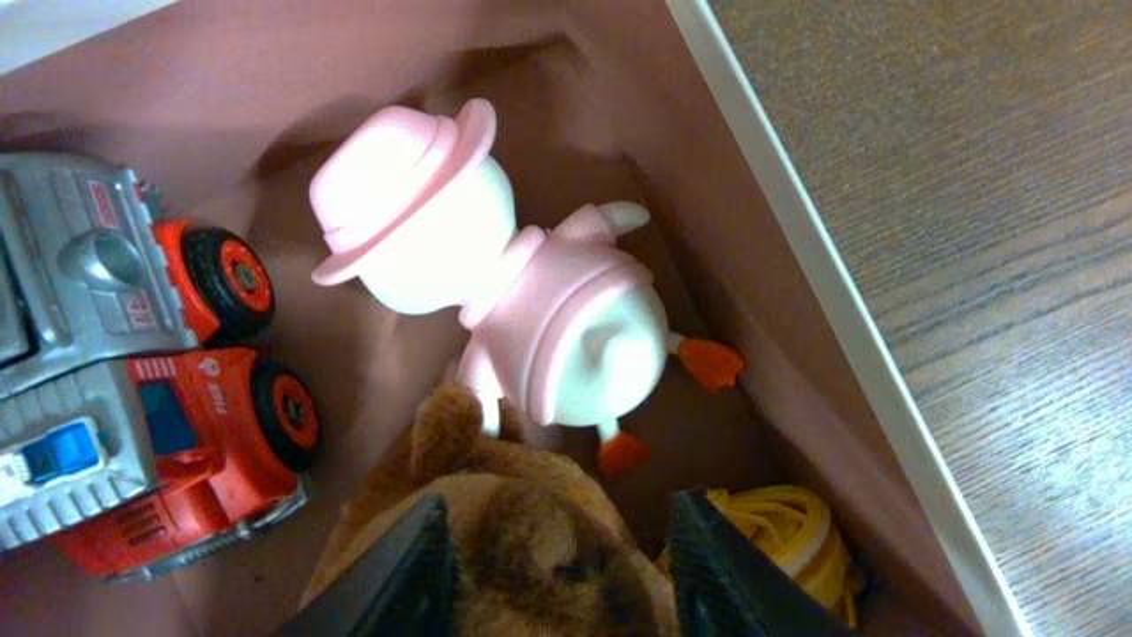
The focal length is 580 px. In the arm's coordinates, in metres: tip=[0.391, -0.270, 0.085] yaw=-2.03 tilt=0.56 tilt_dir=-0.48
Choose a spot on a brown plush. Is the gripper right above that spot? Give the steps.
Brown plush: at (559, 577)
Spot straight below the gripper: (562, 520)
Error right in the image ≈ 0.000 m
Error up in the image ≈ -0.008 m
Image right, in the arm's axes = (cos(yaw), sin(yaw)) = (cos(-2.03), sin(-2.03)) = (-0.443, -0.896)
Image up, in the arm's axes = (-sin(yaw), cos(yaw)) = (0.896, -0.443)
Move = error right × image right + error up × image up = 0.000 × (-0.443, -0.896) + (-0.008) × (0.896, -0.443) = (-0.007, 0.004) m
Goal = tip + move = (0.391, -0.270) + (-0.007, 0.004) = (0.384, -0.266) m
Distance to move = √((-0.007)² + 0.004²) = 0.008 m
Lined up (within 0.02 m)? 0.008 < 0.02, so yes
